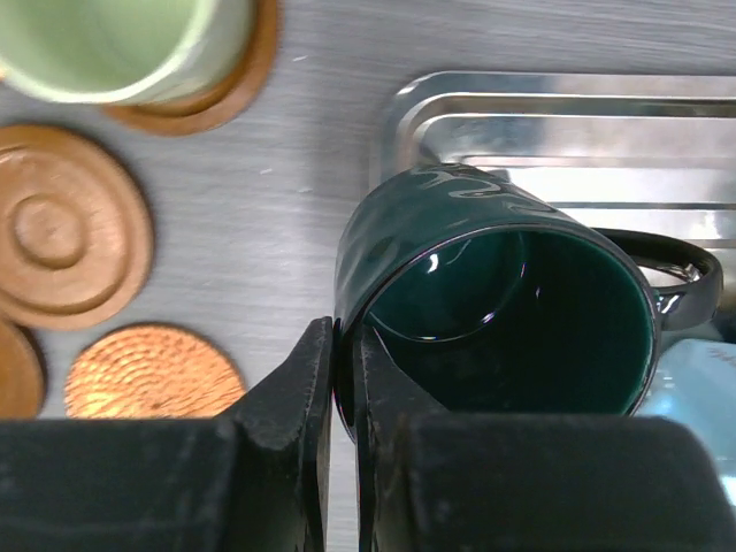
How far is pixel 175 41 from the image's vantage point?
23.3cm

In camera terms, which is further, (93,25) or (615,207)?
(615,207)

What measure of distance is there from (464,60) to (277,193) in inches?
4.56

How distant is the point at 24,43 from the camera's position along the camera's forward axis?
164mm

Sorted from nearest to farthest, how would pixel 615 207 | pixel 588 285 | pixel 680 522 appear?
pixel 680 522
pixel 588 285
pixel 615 207

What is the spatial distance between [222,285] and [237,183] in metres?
0.059

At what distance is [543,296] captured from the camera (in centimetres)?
18.0

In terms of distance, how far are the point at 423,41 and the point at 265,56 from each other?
0.078 metres

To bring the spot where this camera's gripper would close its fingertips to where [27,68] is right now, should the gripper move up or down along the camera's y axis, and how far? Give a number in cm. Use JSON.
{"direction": "up", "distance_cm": 8.4}

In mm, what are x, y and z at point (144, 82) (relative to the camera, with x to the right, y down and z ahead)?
(-70, -61, 154)

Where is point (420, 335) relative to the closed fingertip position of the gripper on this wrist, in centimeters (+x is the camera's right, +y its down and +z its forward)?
(2.8, 0.6, 4.6)

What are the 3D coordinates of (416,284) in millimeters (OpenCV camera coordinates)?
(19, 3, 192)

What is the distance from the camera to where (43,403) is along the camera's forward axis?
0.949ft

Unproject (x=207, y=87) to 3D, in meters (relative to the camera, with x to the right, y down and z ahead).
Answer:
(-0.073, -0.086, 0.224)

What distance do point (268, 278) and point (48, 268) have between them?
118 mm

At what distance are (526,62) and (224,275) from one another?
0.193m

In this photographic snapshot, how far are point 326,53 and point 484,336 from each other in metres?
0.156

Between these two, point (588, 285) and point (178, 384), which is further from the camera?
point (178, 384)

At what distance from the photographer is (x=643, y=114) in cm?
25.8

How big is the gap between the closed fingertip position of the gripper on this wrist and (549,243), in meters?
0.079

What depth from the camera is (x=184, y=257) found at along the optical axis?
0.890 feet

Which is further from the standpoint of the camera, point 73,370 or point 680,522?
point 73,370

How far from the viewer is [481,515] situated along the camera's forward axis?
30 millimetres

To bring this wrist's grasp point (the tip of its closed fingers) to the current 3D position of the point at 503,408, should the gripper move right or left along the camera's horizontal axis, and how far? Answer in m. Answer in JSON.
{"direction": "right", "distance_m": 0.052}

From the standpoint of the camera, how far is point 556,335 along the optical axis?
0.171 meters

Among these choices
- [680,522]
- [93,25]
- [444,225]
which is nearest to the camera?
[680,522]

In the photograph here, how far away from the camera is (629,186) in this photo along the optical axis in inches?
10.68
